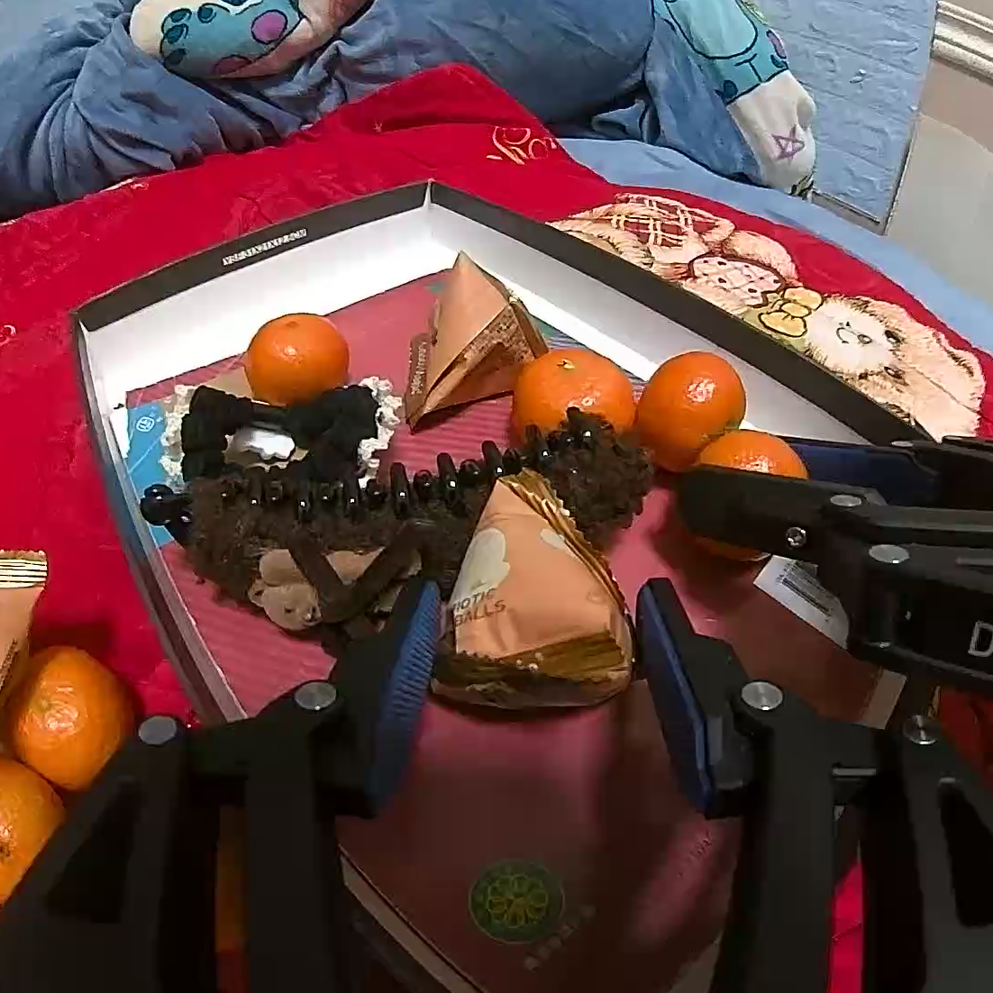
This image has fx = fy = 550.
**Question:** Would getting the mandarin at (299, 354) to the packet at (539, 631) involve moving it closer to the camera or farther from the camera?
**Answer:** closer

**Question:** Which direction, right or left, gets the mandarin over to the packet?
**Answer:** right

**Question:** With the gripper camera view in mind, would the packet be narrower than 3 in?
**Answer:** yes

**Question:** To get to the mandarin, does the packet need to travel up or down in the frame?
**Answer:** up

